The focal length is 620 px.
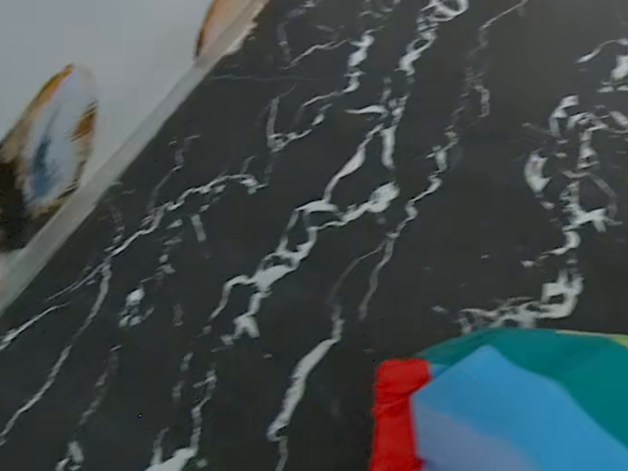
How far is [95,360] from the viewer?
308mm

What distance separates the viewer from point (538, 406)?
231mm

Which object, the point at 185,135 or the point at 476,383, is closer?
the point at 476,383

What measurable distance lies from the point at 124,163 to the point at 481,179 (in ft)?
0.655

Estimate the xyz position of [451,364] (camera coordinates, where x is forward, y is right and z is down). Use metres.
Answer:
(0.247, 0.057, 0.049)

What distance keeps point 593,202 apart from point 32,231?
30.9cm

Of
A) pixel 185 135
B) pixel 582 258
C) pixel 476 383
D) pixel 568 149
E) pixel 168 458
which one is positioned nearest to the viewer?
pixel 476 383

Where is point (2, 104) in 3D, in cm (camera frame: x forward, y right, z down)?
(37.2, -16.0, -6.7)

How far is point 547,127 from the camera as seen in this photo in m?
0.354

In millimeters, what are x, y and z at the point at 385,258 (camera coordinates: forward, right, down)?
(318, 39, 11)

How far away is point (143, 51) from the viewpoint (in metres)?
0.437

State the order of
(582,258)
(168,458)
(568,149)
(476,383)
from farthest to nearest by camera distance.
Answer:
(568,149) > (582,258) > (168,458) > (476,383)

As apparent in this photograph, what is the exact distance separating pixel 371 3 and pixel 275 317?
24.1 cm

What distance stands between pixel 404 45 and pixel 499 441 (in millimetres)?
265

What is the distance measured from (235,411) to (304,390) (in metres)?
0.030

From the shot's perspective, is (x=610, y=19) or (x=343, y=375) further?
(x=610, y=19)

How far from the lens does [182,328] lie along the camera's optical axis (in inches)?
12.24

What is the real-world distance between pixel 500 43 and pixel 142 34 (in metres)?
0.236

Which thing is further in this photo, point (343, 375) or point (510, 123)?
point (510, 123)

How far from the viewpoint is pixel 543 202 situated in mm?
325

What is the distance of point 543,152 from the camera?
34.4 centimetres

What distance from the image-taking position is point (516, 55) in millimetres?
394

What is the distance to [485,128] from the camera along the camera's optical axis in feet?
1.181
